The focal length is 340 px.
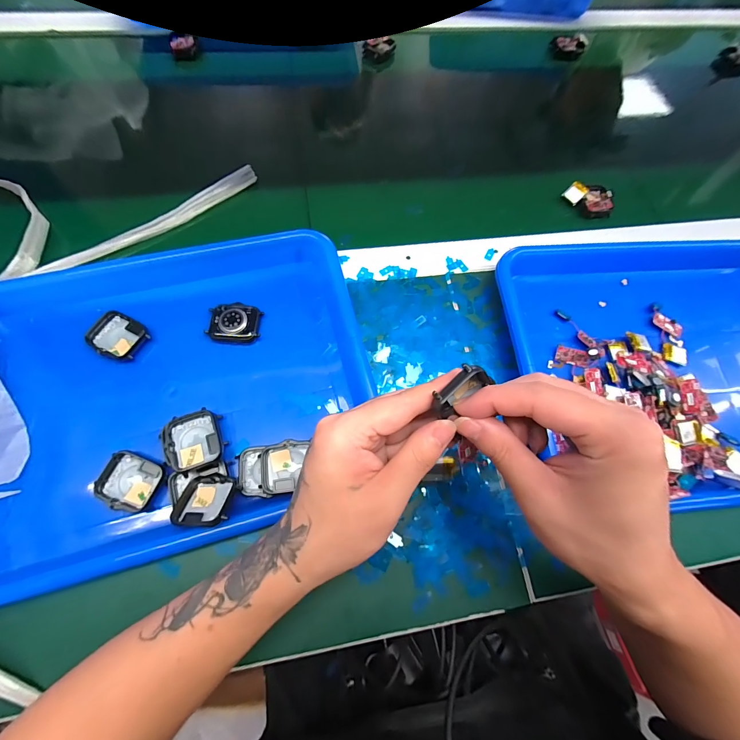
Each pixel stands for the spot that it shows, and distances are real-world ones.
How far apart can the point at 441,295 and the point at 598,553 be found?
25.1 cm

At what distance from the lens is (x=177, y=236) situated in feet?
1.182

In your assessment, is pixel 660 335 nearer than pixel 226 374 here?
No

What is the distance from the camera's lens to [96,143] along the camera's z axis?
64.6cm

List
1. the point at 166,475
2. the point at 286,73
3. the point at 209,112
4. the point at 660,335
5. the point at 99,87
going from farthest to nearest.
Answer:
the point at 209,112
the point at 99,87
the point at 286,73
the point at 660,335
the point at 166,475

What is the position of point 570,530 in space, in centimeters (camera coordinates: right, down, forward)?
(9.6, 7.7, 16.1)

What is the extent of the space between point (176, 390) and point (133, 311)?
8.7cm

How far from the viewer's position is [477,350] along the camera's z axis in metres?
0.330

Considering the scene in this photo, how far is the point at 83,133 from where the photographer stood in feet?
2.055

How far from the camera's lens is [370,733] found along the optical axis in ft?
0.965

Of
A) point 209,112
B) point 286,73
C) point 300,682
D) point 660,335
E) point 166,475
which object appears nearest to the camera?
point 166,475

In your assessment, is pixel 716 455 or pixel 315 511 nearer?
pixel 315 511

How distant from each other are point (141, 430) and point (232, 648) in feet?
0.586

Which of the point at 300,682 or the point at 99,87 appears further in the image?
the point at 99,87

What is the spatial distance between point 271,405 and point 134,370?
0.402 ft

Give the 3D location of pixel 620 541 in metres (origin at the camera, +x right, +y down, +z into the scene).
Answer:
(0.112, 0.077, 0.151)

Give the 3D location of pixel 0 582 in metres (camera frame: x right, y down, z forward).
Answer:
(-0.258, 0.148, 0.236)

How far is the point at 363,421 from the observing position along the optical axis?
0.586ft

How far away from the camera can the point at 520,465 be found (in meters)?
0.177

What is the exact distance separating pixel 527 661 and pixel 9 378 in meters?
0.563

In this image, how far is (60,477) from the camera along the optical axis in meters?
0.336

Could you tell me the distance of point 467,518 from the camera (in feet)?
0.920

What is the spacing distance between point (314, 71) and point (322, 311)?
47.7 centimetres
